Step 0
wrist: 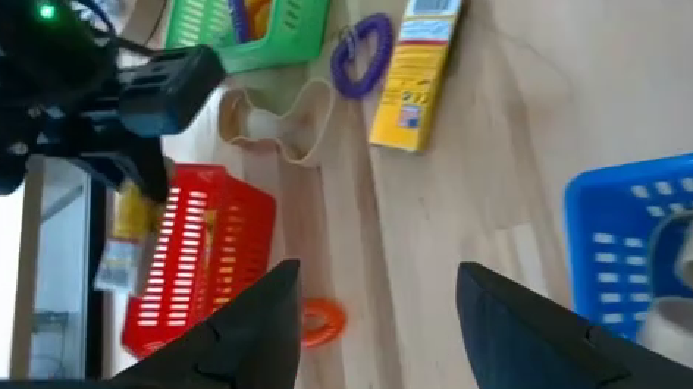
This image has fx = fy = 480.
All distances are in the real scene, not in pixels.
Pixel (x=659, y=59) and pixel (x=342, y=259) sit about twenty centimetres from each other.
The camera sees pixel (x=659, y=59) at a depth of twenty-one centimetres.
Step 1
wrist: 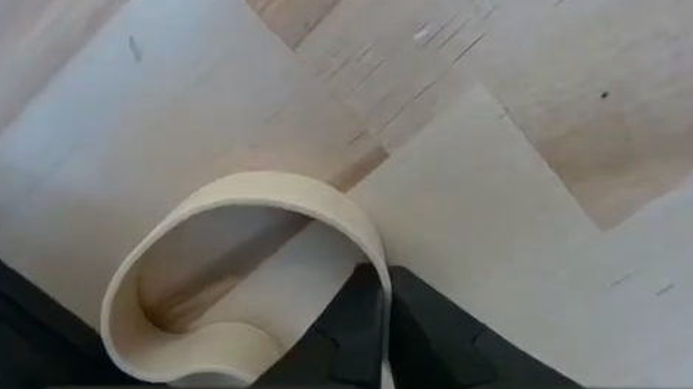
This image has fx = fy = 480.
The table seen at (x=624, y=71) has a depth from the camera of nine centimetres.
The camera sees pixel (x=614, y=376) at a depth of eleven centimetres.
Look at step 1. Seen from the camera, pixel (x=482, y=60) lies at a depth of nine centimetres.
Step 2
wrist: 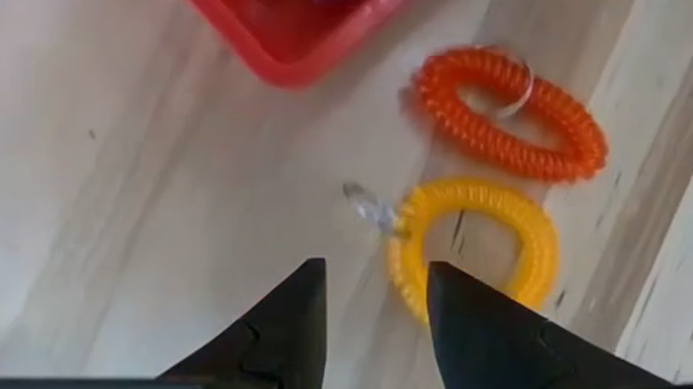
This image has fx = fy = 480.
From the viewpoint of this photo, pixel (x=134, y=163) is fourteen centimetres away.
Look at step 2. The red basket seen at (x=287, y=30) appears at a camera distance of fourteen centimetres.
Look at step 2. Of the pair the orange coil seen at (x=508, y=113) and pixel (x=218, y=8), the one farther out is the orange coil seen at (x=508, y=113).
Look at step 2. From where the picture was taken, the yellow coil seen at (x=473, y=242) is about fifteen centimetres away.
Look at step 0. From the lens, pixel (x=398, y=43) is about twenty-nine centimetres away.
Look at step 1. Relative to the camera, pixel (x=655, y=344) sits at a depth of eleven centimetres.
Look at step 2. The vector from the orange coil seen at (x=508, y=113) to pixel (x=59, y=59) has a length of fourteen centimetres.
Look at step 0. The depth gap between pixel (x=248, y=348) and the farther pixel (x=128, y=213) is twenty-five centimetres.
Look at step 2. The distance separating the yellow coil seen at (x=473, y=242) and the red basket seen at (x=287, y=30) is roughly nine centimetres.
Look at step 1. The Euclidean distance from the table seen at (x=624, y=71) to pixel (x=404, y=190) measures four centimetres.
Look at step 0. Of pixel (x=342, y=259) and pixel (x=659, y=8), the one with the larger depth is pixel (x=342, y=259).
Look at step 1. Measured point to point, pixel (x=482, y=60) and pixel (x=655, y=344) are eight centimetres apart.
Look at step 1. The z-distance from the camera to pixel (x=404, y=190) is nine centimetres.
